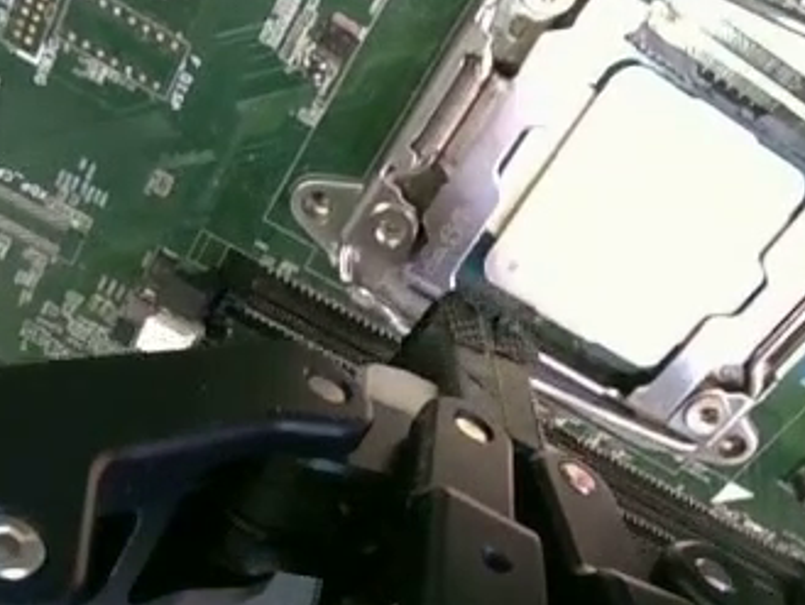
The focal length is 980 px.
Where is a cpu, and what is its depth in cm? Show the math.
Pixel: (659, 209)
Edge pixels: (570, 330), (728, 121)
Apparent size = sqrt((728 - 570)^2 + (330 - 121)^2) = 262 px
Real size ≈ 4.3 cm
Distance = focal length * real size / apparent size = 980 * 4.3 / 262 = 16.1 cm
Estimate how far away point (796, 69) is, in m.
0.151
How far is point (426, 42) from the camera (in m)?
0.154
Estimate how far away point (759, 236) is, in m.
0.161
